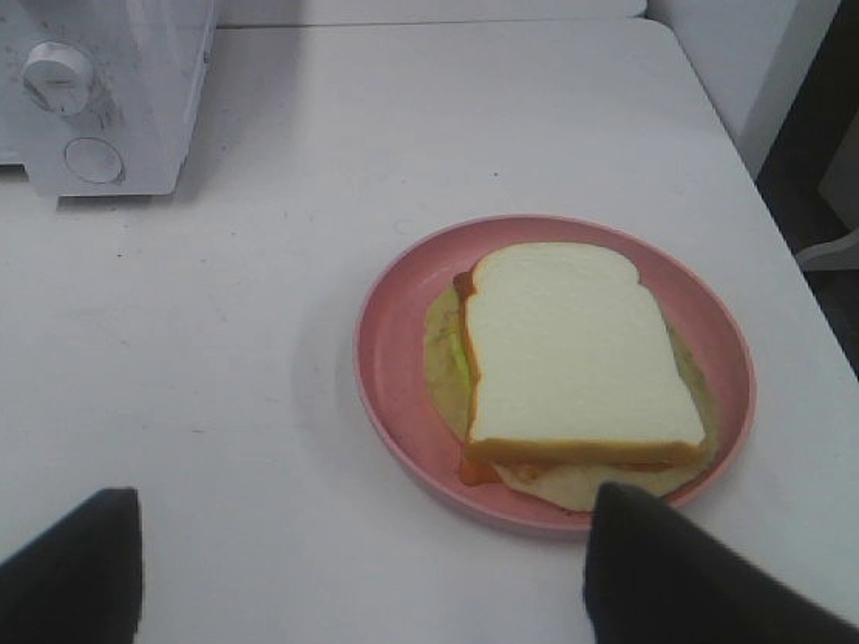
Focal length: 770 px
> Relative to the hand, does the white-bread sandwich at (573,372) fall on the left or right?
Right.
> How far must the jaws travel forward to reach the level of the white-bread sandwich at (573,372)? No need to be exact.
Around 233 millimetres.
